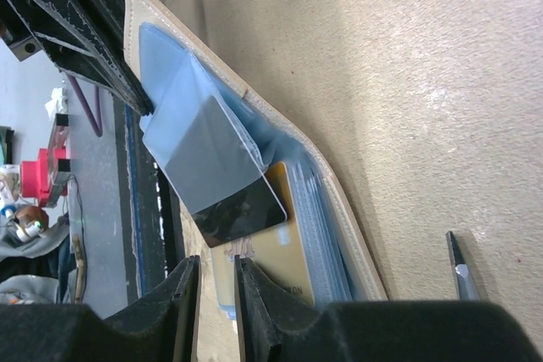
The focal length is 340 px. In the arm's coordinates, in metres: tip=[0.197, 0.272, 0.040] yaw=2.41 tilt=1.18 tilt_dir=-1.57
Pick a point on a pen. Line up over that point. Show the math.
Pen: at (461, 272)
Going straight down, the gripper lands at: (243, 247)
Gap right in the picture ≈ 0.085 m
Gap up in the picture ≈ 0.007 m (measured in the arm's xy plane; from this camera angle, the point appears below the landing spot)
Picture right, in the arm's axes = (cos(yaw), sin(yaw)) = (cos(2.41), sin(2.41)) = (-0.744, 0.668)
Picture up, in the arm's axes = (-sin(yaw), cos(yaw)) = (-0.668, -0.744)
Move = gap right × picture right + gap up × picture up = 0.085 × (-0.744, 0.668) + 0.007 × (-0.668, -0.744) = (-0.068, 0.052) m
New position = tip + move = (0.197, 0.272) + (-0.068, 0.052) = (0.129, 0.324) m
Distance to move = √((-0.068)² + 0.052²) = 0.086 m
Lined up to begin with (within 0.02 m)? 0.086 ≥ 0.02, so no
